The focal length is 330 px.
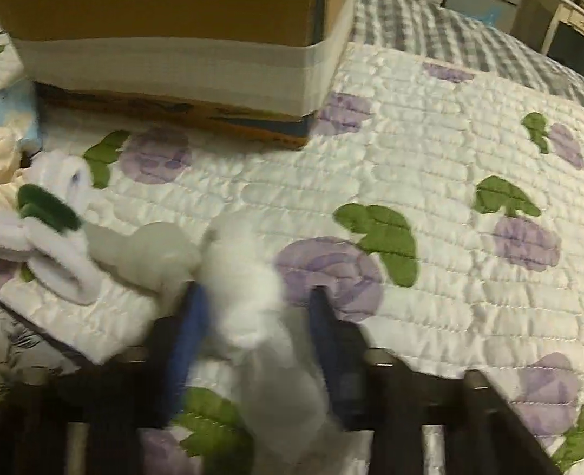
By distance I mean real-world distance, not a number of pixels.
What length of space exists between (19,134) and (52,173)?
0.259 feet

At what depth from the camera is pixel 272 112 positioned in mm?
159

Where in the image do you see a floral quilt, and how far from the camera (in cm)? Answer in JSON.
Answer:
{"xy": [446, 168], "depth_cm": 17.5}

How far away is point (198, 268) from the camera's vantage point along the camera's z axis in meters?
0.133

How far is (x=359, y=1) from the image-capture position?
281mm

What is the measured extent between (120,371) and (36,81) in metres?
0.224

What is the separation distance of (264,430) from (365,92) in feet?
0.680

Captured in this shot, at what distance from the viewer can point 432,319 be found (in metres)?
0.128

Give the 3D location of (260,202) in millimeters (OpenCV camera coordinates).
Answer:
(-15, -17, 164)

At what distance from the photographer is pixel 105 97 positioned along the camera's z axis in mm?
170

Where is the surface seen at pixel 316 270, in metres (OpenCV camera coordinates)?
(0.011, 0.014, 0.142)

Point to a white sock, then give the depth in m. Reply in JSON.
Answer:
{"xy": [251, 307], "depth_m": 0.123}

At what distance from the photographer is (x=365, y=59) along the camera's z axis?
0.757 ft

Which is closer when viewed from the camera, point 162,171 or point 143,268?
point 143,268

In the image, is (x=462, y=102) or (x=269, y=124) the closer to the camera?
(x=269, y=124)

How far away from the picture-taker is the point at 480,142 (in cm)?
18.6

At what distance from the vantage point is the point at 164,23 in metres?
0.117

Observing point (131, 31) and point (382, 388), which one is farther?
point (131, 31)

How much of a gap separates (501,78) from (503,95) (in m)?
0.028
